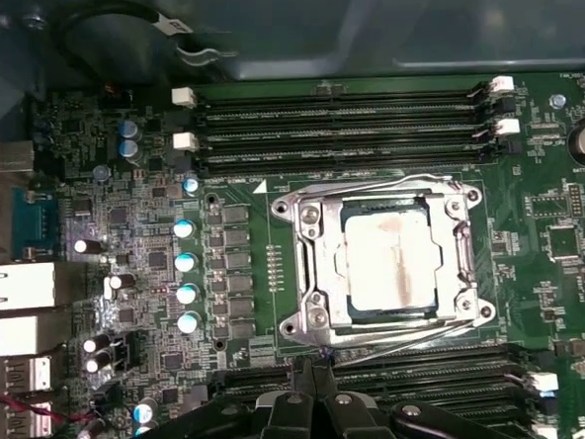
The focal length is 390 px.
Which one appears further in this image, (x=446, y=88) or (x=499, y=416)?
(x=446, y=88)

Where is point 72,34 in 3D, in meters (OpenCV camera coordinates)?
(-0.080, -0.068, 0.141)

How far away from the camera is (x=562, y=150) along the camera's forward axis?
202mm

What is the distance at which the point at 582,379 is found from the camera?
190mm

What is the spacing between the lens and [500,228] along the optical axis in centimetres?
19.5

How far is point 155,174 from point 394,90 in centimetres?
12.4

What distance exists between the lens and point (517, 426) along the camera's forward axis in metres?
0.17

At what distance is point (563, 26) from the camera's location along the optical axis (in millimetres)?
168

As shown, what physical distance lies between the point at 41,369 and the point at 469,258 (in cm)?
19.3

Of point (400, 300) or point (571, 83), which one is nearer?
point (400, 300)

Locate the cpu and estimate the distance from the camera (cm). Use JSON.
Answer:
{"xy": [386, 263], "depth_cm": 18.0}

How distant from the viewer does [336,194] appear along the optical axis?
0.609 ft

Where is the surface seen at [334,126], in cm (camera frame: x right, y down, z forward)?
(2.0, -4.5, 18.9)

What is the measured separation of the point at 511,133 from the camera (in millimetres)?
183

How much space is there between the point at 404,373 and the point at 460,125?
0.12 metres

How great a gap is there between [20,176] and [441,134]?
0.19 metres

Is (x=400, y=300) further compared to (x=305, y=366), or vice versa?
(x=400, y=300)

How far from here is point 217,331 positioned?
0.18m
